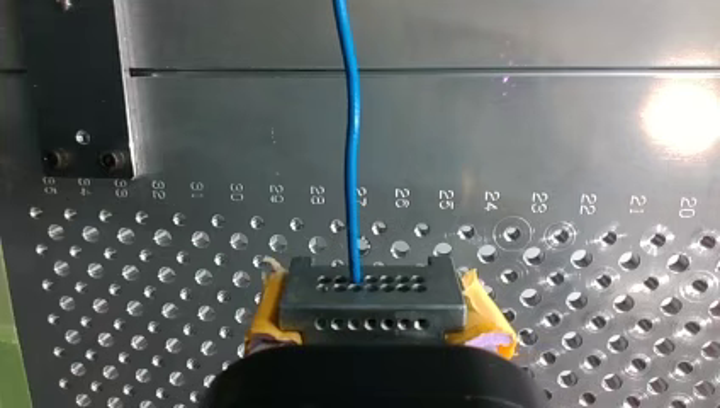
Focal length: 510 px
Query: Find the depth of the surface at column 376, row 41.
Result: 21.8 centimetres, roughly.
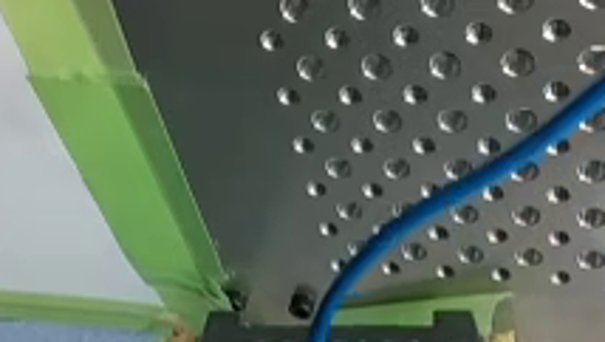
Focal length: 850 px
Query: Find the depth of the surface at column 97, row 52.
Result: 28.3 centimetres, roughly.
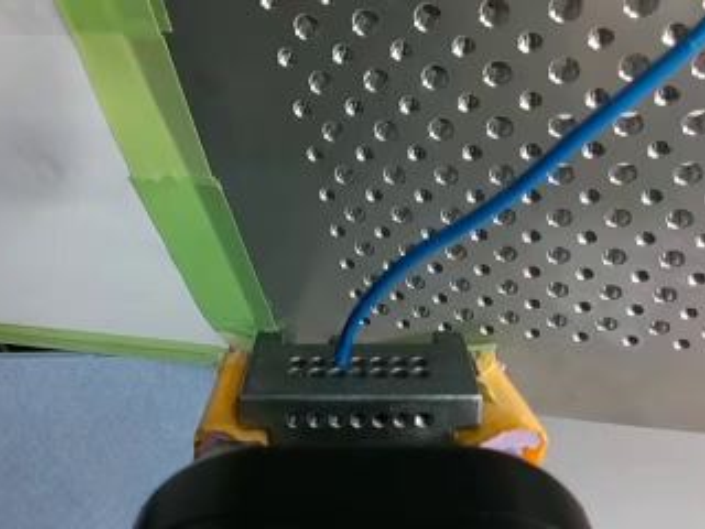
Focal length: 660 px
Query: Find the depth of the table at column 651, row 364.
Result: 30.5 centimetres, roughly.
